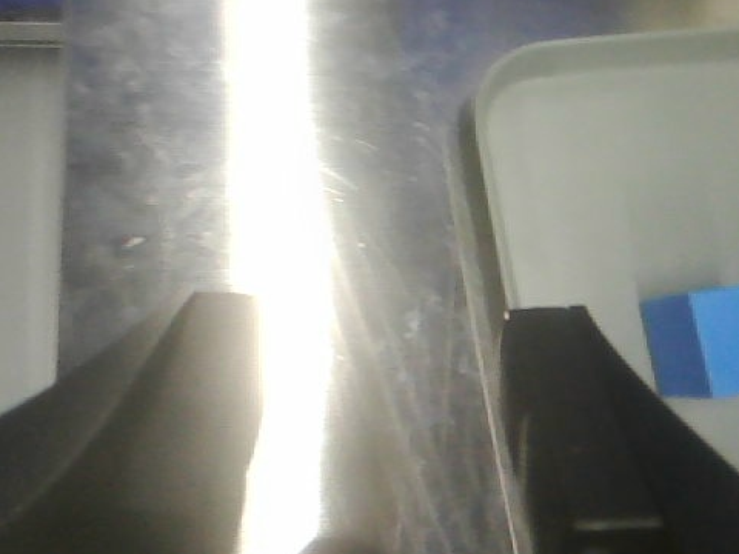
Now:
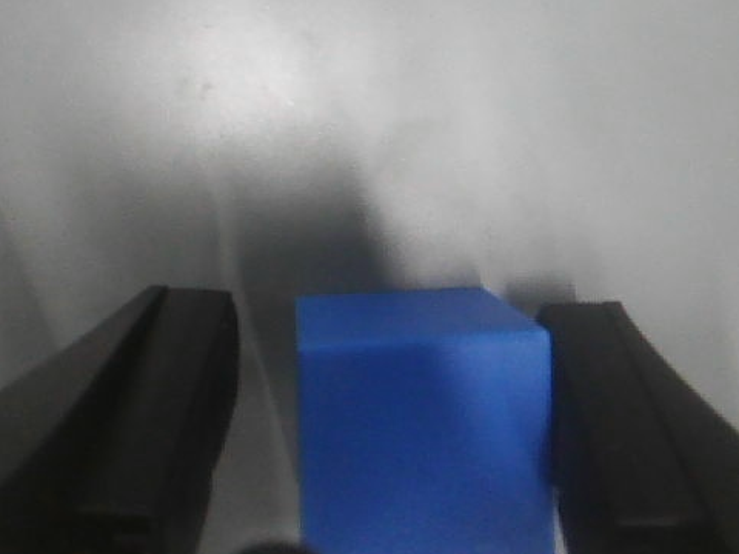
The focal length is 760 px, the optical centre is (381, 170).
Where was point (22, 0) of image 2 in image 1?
[555, 139]
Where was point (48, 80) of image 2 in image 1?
[559, 174]
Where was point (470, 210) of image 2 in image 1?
out of view
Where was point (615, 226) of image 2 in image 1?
out of view
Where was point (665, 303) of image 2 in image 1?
out of view
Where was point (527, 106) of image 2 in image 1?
out of view
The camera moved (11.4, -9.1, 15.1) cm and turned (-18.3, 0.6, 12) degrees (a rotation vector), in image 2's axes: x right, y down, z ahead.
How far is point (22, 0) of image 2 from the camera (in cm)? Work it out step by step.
In image 1: (555, 139)
Lens distortion: small
Without the rotation = (555, 139) rotated by (18.3, -0.6, -12) degrees = (522, -153)
Parallax in x = 522 - 22 = 500 px
Pixels from centre = 522 - 381 = 141 px
Depth = (focal length * move right - pixels from centre * move ahead) / parallax = (760 * 11.4 - 141 * 15.1) / 500 = (8664 - 2129.1) / 500 = 6534.9 / 500 = 13.1 cm
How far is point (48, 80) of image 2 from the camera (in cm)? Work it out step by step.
In image 1: (559, 174)
Lens distortion: small
Without the rotation = (559, 174) rotated by (18.3, -0.6, -12) degrees = (531, -114)
Parallax in x = 531 - 48 = 483 px
Pixels from centre = 531 - 381 = 150 px
Depth = (focal length * move right - pixels from centre * move ahead) / parallax = (760 * 11.4 - 150 * 15.1) / 483 = (8664 - 2265) / 483 = 6399 / 483 = 13.2 cm
